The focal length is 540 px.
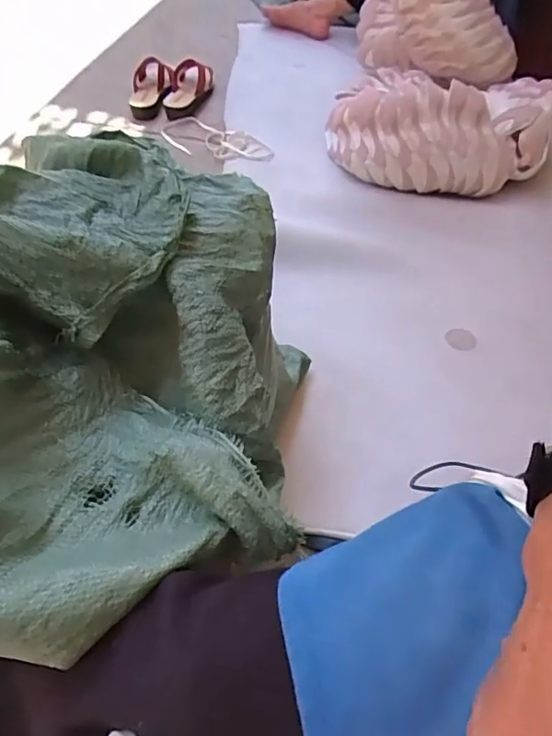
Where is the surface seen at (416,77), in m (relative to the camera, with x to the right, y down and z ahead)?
(0.311, -0.645, 1.182)

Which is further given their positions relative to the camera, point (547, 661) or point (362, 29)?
point (362, 29)

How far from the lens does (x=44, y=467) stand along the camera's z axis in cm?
40.6

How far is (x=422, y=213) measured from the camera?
111.5 centimetres

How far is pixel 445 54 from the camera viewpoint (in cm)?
118.2

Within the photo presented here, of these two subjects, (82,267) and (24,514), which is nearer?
(24,514)

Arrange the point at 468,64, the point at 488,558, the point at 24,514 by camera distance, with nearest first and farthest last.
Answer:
the point at 488,558
the point at 24,514
the point at 468,64

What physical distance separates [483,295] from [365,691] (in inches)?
31.69

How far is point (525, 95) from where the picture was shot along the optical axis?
110.8cm

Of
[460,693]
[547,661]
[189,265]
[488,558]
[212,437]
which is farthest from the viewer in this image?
[189,265]

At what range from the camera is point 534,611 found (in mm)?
204

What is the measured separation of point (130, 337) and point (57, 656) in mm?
294

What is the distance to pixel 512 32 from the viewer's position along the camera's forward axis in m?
1.25

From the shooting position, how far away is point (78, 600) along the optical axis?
0.32 metres

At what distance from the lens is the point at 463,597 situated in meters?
0.28

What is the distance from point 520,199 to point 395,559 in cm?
102.2

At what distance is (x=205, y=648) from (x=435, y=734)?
13.9 cm

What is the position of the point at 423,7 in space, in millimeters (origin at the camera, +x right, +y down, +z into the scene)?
(330, -805, 1188)

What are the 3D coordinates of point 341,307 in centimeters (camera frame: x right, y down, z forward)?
(11.5, -10.6, 93.3)

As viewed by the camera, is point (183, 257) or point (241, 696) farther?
point (183, 257)

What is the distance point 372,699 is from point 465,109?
1.06m

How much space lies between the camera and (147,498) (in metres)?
0.42

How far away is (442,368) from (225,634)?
0.64 m
